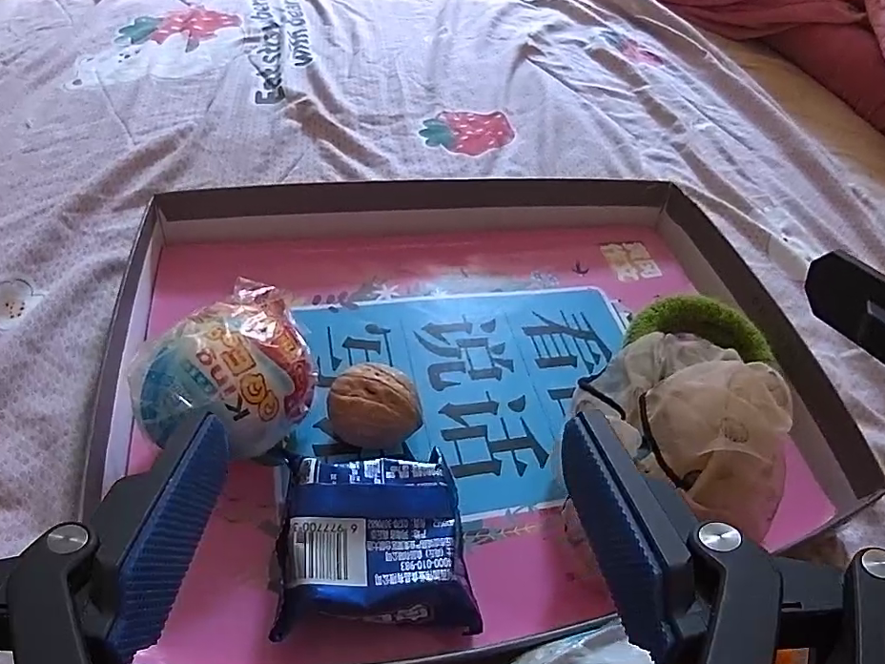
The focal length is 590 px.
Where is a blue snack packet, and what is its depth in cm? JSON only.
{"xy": [369, 546], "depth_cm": 16.4}
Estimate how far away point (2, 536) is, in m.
0.166
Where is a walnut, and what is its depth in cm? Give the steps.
Location: (374, 404)
Endpoints: (329, 417), (417, 395)
Size in pixels = sqrt((417 - 329)^2 + (417 - 395)^2) = 91 px
True size: about 3.3 cm
Depth = focal length * true size / size in pixels = 590 * 3.3 / 91 = 21.4 cm
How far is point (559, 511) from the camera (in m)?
0.201
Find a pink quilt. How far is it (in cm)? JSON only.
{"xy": [873, 8], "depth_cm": 56.8}
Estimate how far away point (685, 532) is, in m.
0.076
